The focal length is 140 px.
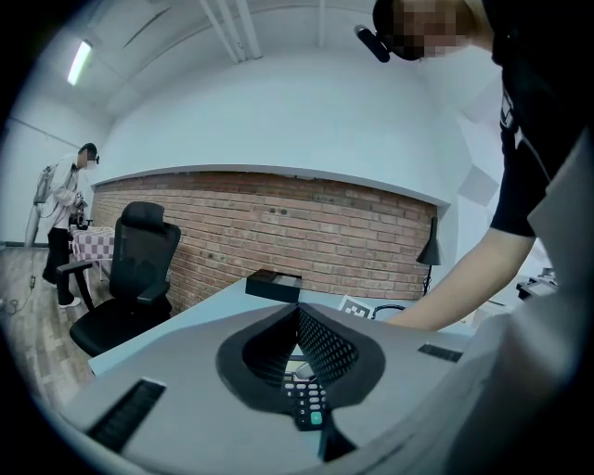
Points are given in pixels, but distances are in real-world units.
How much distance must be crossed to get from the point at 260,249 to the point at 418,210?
41.61 inches

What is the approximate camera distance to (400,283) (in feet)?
2.44

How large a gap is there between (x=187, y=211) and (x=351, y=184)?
3.781 feet

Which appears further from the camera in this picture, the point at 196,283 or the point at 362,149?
the point at 196,283

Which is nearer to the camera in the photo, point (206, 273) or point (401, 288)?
point (401, 288)

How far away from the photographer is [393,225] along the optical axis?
76.7 cm

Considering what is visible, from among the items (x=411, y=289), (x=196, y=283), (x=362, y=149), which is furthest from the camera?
(x=196, y=283)

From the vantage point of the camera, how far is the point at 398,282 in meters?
0.75

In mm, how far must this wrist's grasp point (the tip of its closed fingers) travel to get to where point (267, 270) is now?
716

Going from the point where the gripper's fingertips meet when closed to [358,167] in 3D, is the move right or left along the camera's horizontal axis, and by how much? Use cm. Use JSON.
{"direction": "right", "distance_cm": 31.9}

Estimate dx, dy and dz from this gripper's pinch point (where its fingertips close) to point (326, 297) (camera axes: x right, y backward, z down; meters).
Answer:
(0.151, -0.618, 0.291)

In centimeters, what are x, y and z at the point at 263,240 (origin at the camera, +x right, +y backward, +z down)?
(-20.6, -82.6, 3.4)

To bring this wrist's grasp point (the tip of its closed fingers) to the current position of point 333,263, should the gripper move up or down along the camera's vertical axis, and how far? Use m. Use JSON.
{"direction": "down", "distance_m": 0.114}

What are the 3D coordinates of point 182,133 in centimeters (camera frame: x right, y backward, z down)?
(-90.9, -77.0, -80.9)

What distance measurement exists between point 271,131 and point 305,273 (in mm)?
868

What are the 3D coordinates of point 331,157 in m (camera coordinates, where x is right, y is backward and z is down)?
(0.184, -0.683, -0.419)

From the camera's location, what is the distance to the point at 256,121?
724mm

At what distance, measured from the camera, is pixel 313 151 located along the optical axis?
2.269ft

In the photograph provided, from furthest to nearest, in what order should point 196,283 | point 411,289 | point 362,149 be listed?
point 196,283 > point 411,289 > point 362,149

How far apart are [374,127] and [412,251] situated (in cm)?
81.9

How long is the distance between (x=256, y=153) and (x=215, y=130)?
413mm

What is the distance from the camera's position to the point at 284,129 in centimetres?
70.8

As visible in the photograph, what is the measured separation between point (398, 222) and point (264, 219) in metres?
0.83

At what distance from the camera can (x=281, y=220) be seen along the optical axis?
82.3 cm

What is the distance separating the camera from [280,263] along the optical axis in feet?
2.66

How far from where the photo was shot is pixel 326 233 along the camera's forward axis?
0.80 metres
